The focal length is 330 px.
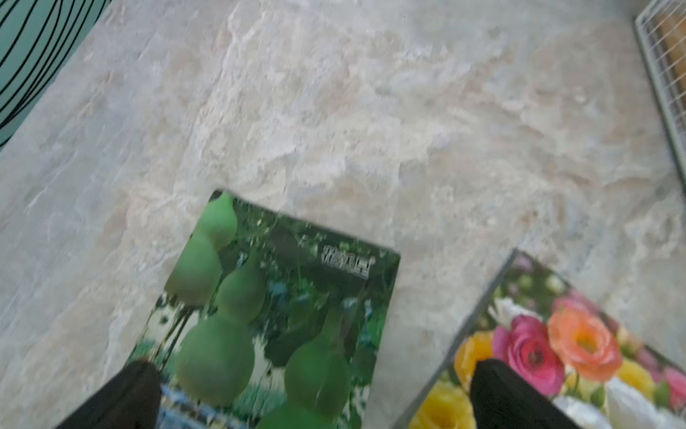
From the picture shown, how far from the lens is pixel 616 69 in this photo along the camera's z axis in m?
0.258

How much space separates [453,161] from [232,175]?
14.2cm

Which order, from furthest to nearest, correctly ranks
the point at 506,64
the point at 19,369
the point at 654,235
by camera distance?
1. the point at 506,64
2. the point at 654,235
3. the point at 19,369

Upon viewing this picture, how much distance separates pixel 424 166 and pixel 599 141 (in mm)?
118

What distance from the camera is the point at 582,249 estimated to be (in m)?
0.197

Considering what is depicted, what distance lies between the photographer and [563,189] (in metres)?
0.213

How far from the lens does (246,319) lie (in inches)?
6.70

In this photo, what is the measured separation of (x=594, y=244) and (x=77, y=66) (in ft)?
1.277

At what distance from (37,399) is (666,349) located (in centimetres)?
30.5

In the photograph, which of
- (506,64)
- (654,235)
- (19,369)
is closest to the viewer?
(19,369)

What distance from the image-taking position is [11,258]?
18.0cm

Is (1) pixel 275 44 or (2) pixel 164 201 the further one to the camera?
(1) pixel 275 44

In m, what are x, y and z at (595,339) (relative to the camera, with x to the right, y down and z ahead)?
(0.121, 0.056, 0.176)

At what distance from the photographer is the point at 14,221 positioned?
7.49 inches

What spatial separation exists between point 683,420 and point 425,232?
0.426 ft

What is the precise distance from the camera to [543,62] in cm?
25.8

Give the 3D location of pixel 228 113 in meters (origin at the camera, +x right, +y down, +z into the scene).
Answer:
(-0.083, -0.068, 0.226)

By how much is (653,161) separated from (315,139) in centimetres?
21.5

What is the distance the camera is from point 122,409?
7.7 cm

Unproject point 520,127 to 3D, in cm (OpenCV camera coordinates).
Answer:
(11.9, -5.6, 23.2)

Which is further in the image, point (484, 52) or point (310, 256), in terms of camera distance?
point (484, 52)

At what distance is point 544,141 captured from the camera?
22.8 cm

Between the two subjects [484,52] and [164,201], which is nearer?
[164,201]
